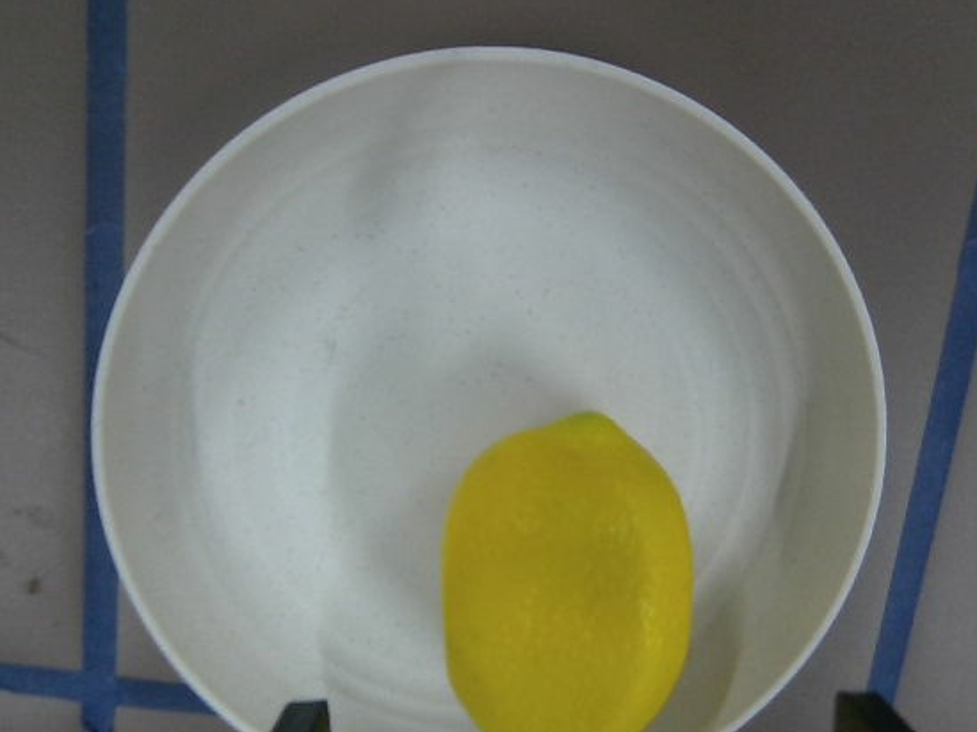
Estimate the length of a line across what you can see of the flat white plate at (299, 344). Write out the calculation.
Physical size ≈ 19.5 cm
Edge pixels: (93, 431), (883, 431)
Size in pixels = 883 − 93 = 790 px
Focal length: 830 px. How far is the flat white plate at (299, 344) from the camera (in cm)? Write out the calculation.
Depth = focal length × physical size ÷ size in pixels = 830 × 19.5 ÷ 790 = 20.5 cm
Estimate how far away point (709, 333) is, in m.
0.22
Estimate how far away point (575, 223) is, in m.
0.21
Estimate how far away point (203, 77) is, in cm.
20.8
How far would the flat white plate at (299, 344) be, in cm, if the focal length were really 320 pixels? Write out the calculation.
Depth = focal length × physical size ÷ size in pixels = 320 × 19.5 ÷ 790 = 7.9 cm
